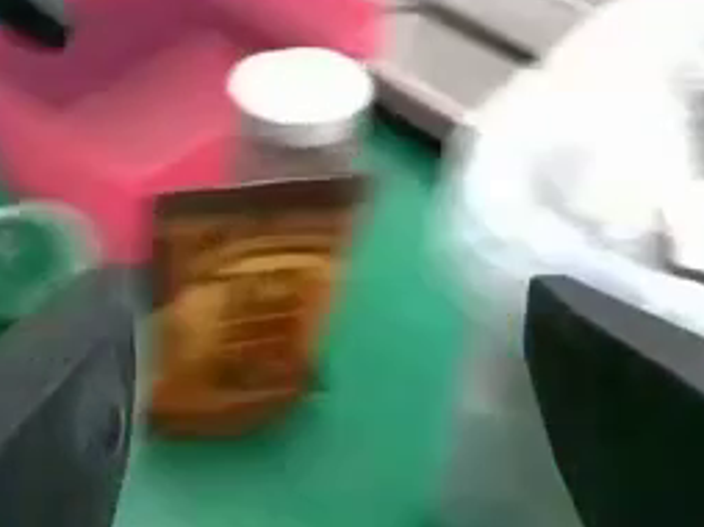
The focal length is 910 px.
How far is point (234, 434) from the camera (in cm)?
34.7
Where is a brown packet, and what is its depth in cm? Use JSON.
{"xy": [250, 239], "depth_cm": 29.0}
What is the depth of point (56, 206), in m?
0.41
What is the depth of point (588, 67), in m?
0.26
